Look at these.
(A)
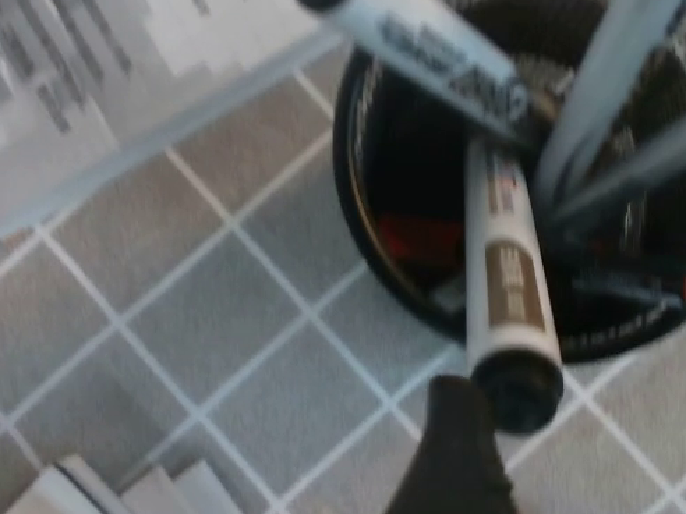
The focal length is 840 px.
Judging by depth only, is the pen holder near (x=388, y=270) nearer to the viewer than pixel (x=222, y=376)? Yes.
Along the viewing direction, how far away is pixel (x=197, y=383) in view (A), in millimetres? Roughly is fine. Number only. 273
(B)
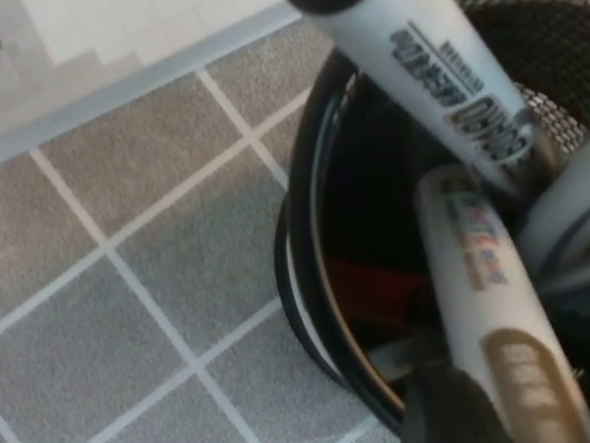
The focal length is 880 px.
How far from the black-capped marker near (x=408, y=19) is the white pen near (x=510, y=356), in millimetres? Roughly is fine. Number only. 51
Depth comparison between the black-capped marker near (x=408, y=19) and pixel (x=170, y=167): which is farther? pixel (x=170, y=167)
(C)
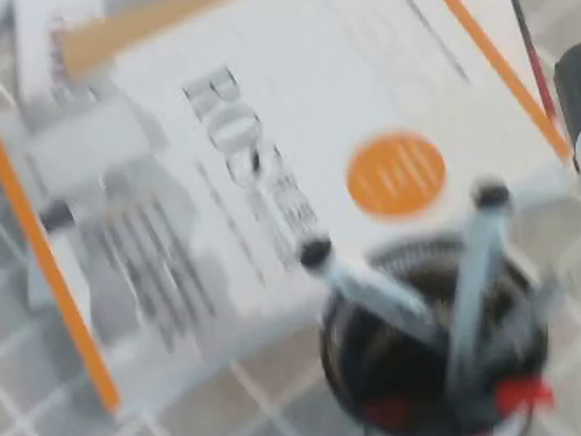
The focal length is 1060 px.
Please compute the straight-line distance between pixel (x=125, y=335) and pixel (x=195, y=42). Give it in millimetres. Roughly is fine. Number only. 168
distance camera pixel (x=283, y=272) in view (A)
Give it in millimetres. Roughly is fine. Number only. 275
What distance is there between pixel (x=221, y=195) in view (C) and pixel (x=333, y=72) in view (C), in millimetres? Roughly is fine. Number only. 90
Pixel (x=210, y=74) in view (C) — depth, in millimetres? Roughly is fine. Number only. 574
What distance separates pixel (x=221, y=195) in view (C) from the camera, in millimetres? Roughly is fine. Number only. 542
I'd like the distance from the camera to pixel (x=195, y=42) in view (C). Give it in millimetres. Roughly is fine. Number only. 585
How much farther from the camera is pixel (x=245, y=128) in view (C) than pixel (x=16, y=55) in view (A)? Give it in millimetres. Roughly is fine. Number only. 295
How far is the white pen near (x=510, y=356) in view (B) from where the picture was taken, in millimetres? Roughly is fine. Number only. 132
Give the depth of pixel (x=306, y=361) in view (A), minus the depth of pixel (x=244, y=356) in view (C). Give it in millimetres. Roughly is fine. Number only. -257
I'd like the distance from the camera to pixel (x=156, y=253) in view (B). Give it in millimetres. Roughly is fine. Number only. 231
